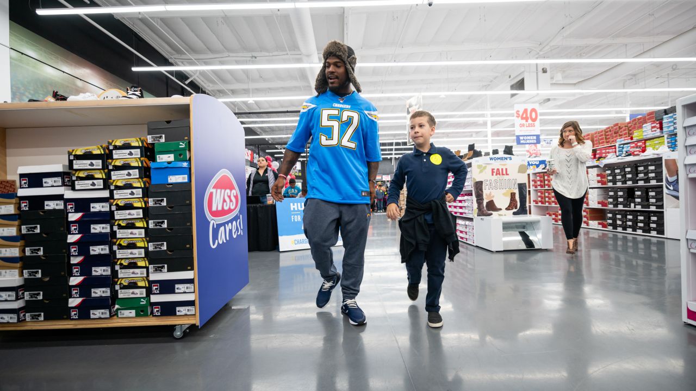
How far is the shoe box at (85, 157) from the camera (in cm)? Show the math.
Opposite edges: (68, 158), (107, 157)
Physical span ≈ 22.4 cm
Span in the image = √((107 − 68)² + (158 − 157)²) = 39 px
Focal length ≈ 300 px
Depth = focal length × physical span / span in the image = 300 × 22.4 / 39 = 172.3 cm
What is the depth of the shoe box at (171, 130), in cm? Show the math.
Opposite edges: (147, 132), (190, 129)
Physical span ≈ 24.1 cm
Span in the image = √((190 − 147)² + (132 − 129)²) = 43 px
Depth = focal length × physical span / span in the image = 300 × 24.1 / 43 = 168.1 cm
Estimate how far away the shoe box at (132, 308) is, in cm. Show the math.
Opposite edges: (115, 308), (150, 306)
Physical span ≈ 19.8 cm
Span in the image = √((150 − 115)² + (308 − 306)²) = 35 px
Depth = focal length × physical span / span in the image = 300 × 19.8 / 35 = 169.7 cm
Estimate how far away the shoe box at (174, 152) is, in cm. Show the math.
Opposite edges: (154, 152), (189, 150)
Physical span ≈ 19.6 cm
Span in the image = √((189 − 154)² + (152 − 150)²) = 35 px
Depth = focal length × physical span / span in the image = 300 × 19.6 / 35 = 168.0 cm
